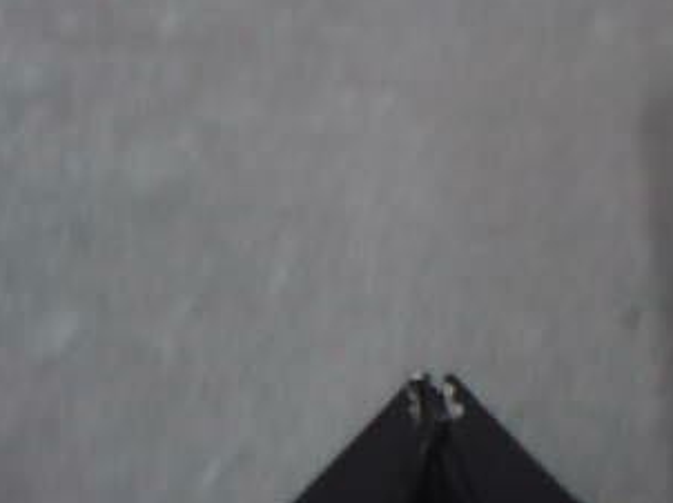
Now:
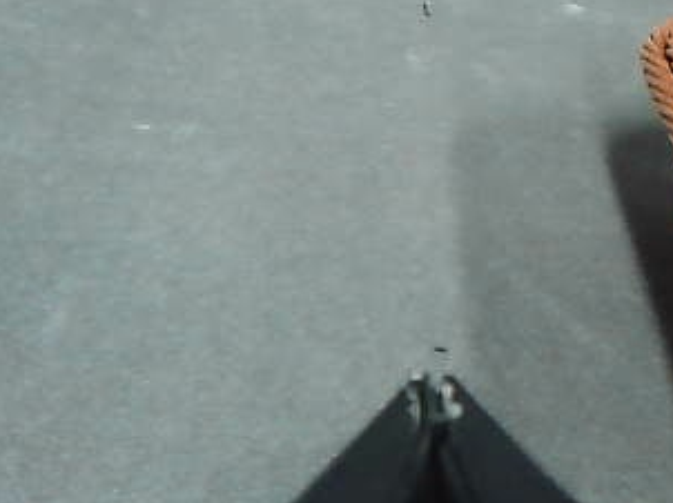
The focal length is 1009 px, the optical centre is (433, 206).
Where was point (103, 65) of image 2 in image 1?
[308, 37]
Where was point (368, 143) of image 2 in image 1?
[558, 113]
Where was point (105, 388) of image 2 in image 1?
[326, 342]
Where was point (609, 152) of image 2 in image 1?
out of view
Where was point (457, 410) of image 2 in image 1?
on the gripper
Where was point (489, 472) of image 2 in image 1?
on the gripper
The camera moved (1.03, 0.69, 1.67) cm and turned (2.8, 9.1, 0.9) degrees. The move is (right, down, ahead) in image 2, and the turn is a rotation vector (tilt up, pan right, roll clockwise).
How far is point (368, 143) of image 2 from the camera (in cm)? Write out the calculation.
Match in image 1: (558, 113)
Lens distortion: small
Corrected for the turn = (558, 113) rotated by (-2.8, -9.1, -0.9) degrees = (396, 162)
Parallax in x = 396 − 368 = 28 px
Pixels from centre = 396 − 433 = -37 px
Depth = (focal length × move right − pixels from centre × move ahead) ÷ parallax = (1009 × 1.03 − (-37) × 1.67) ÷ 28 = (1039.27 − (-61.79)) ÷ 28 = 1101.06 ÷ 28 = 39.3 cm
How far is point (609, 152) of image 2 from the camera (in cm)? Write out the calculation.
Match in image 1: out of view, so can't triangulate
Depth ≈ 40.3 cm
